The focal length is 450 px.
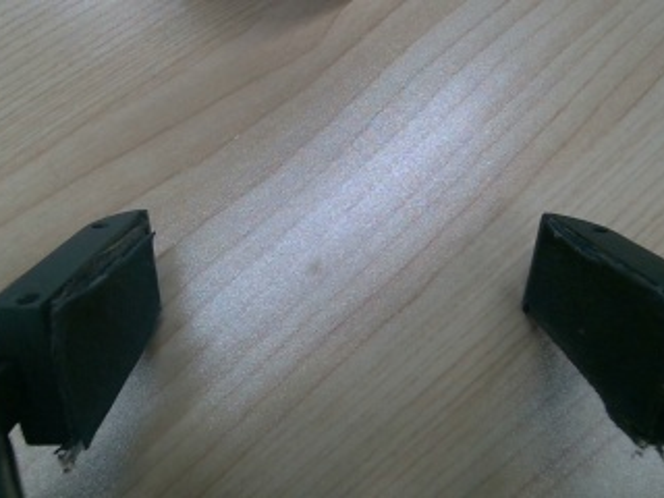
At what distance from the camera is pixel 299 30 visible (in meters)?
0.124

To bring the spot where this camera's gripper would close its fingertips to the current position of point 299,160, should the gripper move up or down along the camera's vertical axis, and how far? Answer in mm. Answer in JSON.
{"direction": "up", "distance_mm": 24}

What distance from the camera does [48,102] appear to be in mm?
113

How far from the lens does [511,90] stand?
0.122m

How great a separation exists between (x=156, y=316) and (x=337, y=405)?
43mm

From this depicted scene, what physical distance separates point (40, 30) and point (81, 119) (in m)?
0.033

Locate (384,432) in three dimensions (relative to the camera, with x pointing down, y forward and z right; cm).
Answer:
(3.8, 9.4, 1.1)

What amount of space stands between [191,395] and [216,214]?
0.135 ft

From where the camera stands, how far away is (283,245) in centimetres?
10.5

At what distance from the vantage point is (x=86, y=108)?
113mm

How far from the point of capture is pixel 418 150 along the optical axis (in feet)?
0.376

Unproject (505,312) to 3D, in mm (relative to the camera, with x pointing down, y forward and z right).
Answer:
(14, 103, 39)

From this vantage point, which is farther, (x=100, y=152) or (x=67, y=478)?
(x=100, y=152)

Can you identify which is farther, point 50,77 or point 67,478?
point 50,77

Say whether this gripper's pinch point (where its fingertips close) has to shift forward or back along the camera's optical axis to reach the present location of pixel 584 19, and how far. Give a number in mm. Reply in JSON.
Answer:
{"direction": "forward", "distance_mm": 19}

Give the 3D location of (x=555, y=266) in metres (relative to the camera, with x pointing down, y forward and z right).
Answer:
(0.003, 0.085, 0.041)

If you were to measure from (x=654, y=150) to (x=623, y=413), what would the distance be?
0.079 metres

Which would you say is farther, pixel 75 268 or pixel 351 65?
pixel 351 65

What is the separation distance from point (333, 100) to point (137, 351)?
3.04 inches

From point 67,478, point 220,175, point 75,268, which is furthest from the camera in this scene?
point 220,175

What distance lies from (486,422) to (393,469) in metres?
0.022

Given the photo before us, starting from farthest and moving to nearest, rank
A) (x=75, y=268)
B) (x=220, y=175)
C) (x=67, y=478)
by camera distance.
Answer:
1. (x=220, y=175)
2. (x=67, y=478)
3. (x=75, y=268)

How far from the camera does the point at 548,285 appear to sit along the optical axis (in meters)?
0.087

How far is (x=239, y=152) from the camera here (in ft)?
0.366

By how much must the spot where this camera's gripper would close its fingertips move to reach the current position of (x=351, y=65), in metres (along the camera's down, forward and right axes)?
(-0.052, 0.010, 0.000)

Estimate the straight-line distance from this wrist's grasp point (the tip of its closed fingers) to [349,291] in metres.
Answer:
0.012

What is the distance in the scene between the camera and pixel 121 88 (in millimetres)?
115
